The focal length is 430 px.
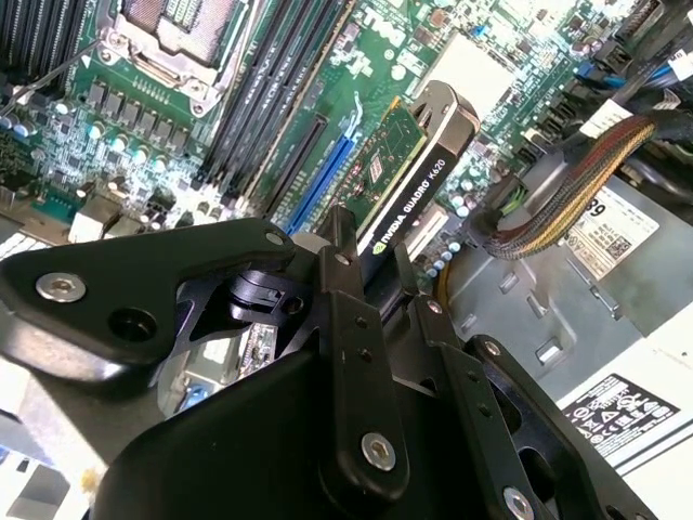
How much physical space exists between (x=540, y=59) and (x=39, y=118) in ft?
1.010

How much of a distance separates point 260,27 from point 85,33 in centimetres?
10.0

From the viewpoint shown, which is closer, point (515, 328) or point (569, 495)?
point (569, 495)

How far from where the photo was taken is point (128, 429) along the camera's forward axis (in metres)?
0.061

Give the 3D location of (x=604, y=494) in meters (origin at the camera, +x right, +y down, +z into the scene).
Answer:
(0.049, 0.045, 0.080)

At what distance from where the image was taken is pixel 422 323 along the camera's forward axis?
0.115 m

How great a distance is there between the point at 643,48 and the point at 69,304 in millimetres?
298

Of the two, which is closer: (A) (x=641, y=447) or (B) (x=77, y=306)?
(B) (x=77, y=306)

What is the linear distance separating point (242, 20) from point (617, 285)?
0.787ft

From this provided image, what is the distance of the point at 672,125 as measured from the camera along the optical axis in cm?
21.2

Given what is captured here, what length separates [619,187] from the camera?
229 millimetres

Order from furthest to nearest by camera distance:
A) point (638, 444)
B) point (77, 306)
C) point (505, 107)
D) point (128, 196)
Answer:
point (128, 196), point (505, 107), point (638, 444), point (77, 306)

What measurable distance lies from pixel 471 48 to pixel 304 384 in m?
0.237

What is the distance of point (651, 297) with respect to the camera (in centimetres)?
18.7

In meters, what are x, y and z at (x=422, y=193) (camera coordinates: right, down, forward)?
(0.023, -0.020, 0.129)

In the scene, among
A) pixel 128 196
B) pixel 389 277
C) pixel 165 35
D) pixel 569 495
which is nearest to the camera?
pixel 569 495

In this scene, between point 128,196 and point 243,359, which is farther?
point 128,196

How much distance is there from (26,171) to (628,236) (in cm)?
36.3

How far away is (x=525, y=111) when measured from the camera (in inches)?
10.62

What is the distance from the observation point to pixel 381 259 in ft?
0.451

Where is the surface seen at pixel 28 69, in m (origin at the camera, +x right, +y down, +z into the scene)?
(-0.185, -0.111, 0.248)

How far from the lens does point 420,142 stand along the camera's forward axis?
0.125 meters

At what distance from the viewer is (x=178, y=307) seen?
0.301 feet
